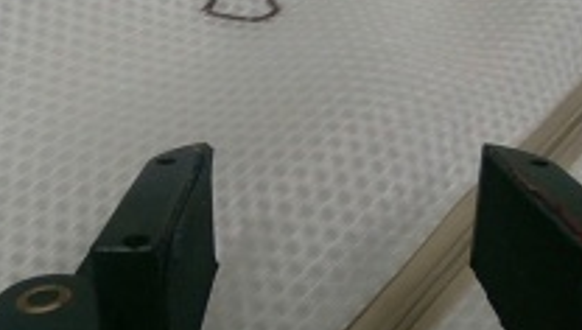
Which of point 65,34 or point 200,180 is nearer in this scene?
point 200,180

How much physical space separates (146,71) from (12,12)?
37 mm

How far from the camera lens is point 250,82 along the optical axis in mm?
164

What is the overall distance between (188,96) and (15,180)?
0.047m

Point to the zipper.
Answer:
(535, 141)

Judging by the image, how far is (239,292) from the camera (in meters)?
0.130

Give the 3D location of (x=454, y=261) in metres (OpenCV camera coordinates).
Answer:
(0.039, 0.023, 0.144)

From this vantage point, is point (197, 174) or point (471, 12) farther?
point (471, 12)

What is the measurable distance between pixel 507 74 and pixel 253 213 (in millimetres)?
90

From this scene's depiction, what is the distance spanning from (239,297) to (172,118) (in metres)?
0.051

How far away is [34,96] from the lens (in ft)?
0.492

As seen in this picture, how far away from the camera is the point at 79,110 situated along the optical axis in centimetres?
15.0

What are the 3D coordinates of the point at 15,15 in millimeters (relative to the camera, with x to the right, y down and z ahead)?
(-71, -38, 155)

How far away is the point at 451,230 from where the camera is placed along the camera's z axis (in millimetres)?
149

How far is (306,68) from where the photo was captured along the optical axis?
0.168 m

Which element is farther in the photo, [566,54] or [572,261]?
[566,54]

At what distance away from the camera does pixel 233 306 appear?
0.128m

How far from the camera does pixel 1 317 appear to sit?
0.217 ft
